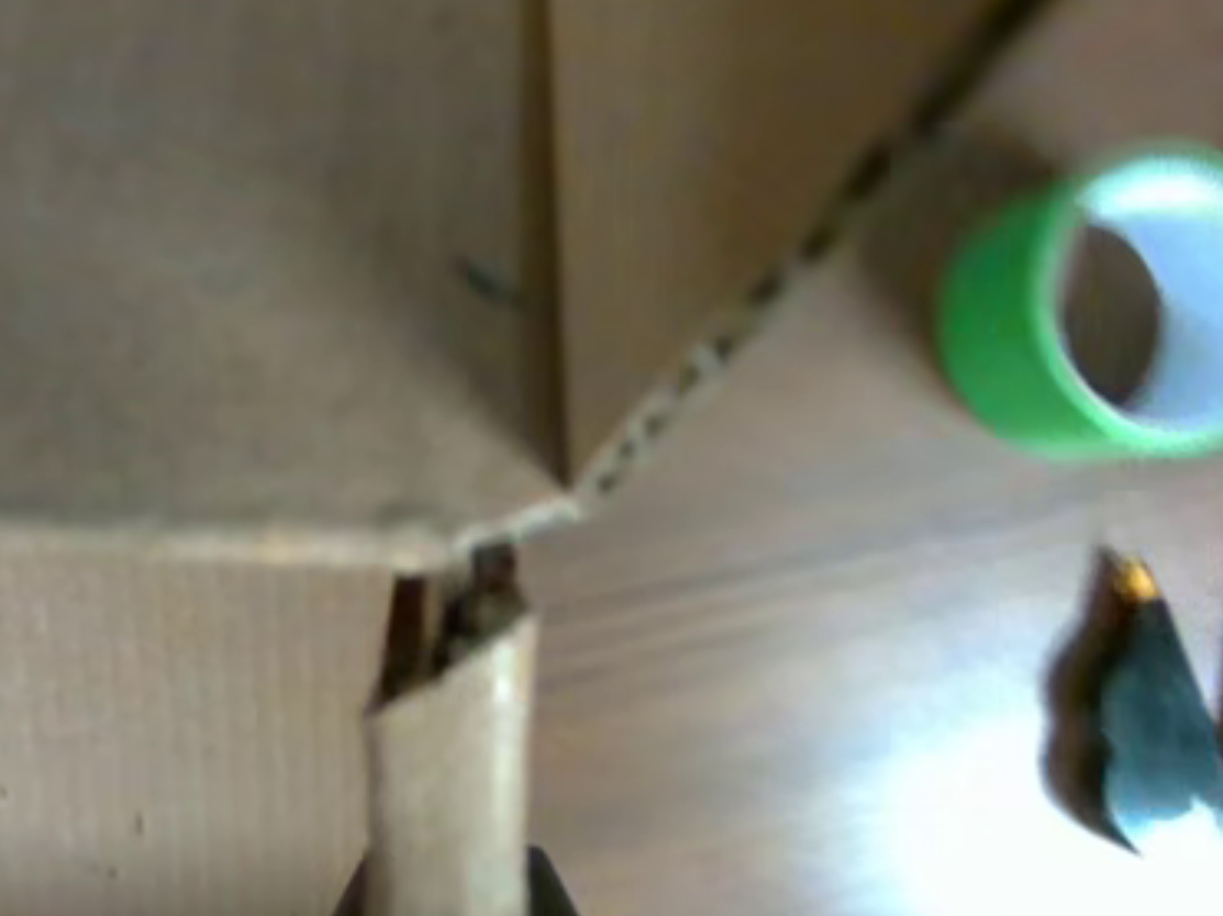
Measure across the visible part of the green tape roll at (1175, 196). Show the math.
True size ≈ 8.7 cm
Opposite edges: (1069, 182), (1189, 453)
Apparent size = √((1189 − 1069)² + (453 − 182)²) = 296 px
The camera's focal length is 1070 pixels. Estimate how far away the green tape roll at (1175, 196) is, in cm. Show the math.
Depth = focal length × true size / apparent size = 1070 × 8.7 / 296 = 31.4 cm
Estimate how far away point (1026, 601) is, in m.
0.36
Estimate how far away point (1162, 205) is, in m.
0.34
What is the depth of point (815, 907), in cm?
35.6
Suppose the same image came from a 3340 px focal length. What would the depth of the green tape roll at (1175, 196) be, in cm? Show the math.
Depth = focal length × true size / apparent size = 3340 × 8.7 / 296 = 98.2 cm
